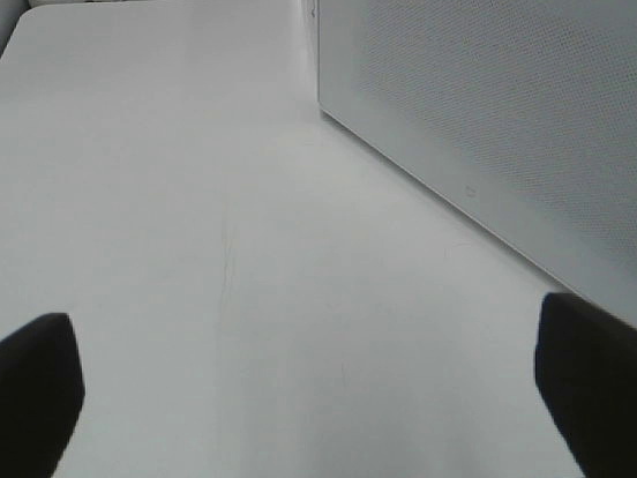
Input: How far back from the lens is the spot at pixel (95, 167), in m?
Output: It's roughly 0.513m from the lens.
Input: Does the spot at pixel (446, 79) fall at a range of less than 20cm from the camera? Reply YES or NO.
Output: NO
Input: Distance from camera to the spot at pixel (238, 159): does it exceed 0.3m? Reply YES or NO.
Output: YES
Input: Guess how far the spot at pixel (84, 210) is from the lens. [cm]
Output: Roughly 48.4cm.
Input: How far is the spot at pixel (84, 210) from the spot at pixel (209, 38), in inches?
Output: Estimated: 10.2in.
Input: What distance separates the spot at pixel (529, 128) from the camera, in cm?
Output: Estimated at 36.1cm.
